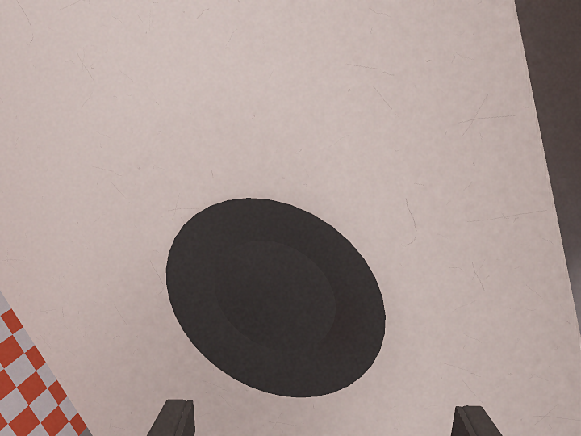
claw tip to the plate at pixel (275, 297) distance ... 0.25 metres
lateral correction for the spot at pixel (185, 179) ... left: 0.11 metres
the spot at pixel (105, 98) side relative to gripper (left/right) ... left
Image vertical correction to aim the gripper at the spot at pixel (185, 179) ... up
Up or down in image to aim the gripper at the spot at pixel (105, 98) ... up
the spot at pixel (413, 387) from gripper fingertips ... 0.28 metres
